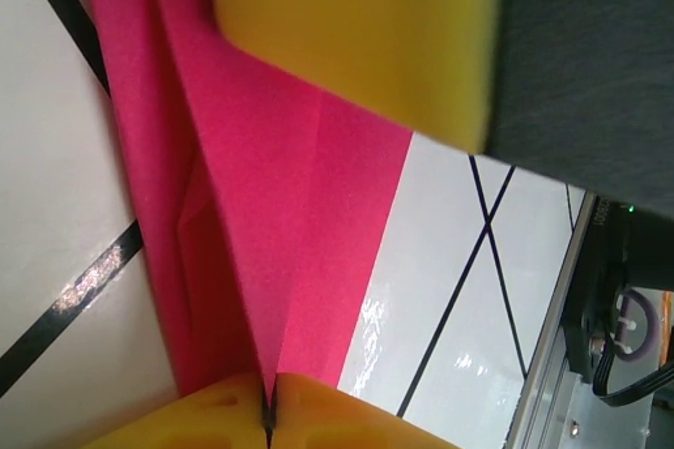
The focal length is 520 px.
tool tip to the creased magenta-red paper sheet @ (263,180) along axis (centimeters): 1.0
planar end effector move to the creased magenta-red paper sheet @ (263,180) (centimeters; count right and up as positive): [-0.1, 3.9]
